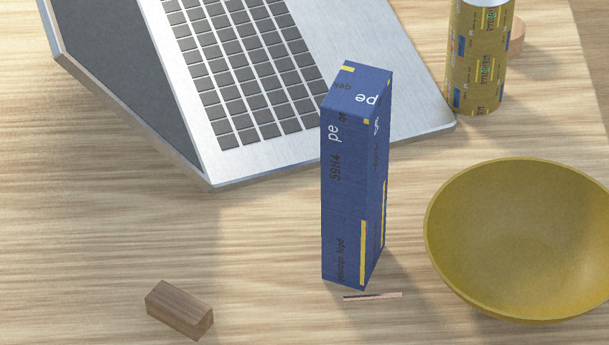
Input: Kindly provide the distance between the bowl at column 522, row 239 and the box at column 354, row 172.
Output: 196 mm.
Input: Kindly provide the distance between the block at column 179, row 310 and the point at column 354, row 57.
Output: 324 mm.
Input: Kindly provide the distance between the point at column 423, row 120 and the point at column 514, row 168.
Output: 112 mm.
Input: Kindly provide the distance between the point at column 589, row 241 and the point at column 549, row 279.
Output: 46 mm.
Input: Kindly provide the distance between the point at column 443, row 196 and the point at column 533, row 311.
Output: 114 mm.
